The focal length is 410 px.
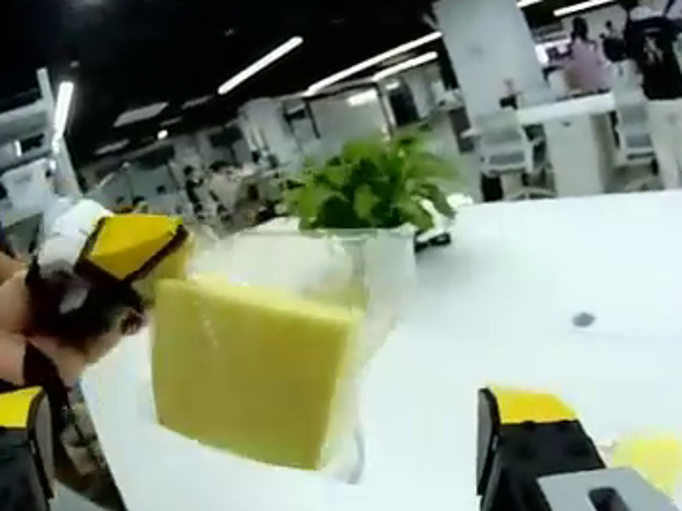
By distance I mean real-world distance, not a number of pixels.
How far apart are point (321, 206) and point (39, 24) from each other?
335.2 cm

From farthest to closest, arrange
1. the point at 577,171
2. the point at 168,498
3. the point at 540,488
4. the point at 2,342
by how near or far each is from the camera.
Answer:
the point at 577,171
the point at 168,498
the point at 2,342
the point at 540,488

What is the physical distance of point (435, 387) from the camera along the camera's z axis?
1.706 feet

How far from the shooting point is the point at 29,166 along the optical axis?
1817mm

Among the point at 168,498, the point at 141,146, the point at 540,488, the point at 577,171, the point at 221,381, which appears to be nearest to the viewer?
the point at 540,488

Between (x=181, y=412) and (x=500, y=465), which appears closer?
(x=500, y=465)

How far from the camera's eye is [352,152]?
0.77 meters

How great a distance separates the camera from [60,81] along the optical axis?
3.32m

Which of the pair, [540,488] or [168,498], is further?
[168,498]

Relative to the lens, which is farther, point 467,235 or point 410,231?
point 467,235

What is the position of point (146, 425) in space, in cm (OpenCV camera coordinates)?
(-30.6, 29.2, 57.8)

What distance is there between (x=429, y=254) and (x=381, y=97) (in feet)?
16.36

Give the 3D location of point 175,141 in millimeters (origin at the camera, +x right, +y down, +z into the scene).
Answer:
(-2202, -1541, 5002)

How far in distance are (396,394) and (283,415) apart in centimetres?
42.4

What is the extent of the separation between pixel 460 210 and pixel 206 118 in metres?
4.73

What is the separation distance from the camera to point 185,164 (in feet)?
16.62

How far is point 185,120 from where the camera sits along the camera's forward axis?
16.573 feet

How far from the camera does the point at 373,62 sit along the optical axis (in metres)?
5.43

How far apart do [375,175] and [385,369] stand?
1.202 feet

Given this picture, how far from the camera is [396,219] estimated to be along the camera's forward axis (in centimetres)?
79.9

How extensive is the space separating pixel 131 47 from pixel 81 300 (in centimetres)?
448.6

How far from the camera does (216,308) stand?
0.15 metres

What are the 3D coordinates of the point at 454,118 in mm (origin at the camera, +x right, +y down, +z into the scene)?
(1655, -1873, 5365)
